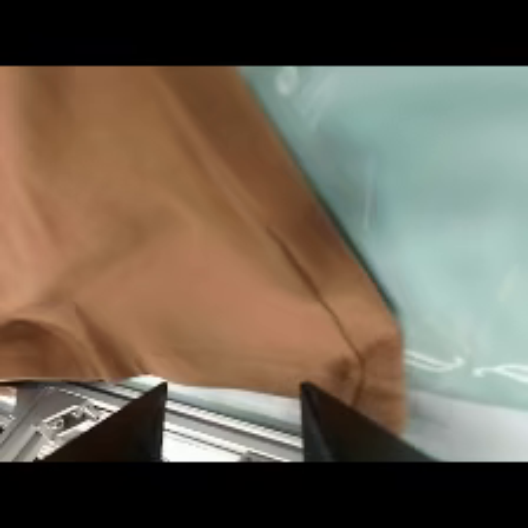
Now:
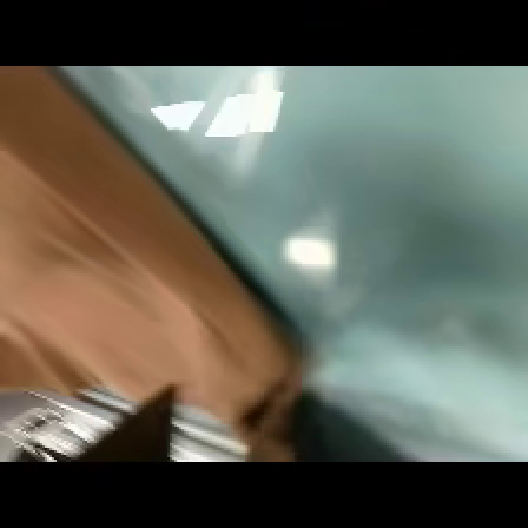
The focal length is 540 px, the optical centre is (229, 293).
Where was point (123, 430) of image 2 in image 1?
on the gripper
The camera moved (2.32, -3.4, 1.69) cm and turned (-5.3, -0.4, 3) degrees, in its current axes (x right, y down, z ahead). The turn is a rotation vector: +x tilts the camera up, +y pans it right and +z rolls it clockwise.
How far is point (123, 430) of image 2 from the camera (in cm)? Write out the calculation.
In image 1: it moves with the camera, so can't triangulate
Depth ~ 14.8 cm
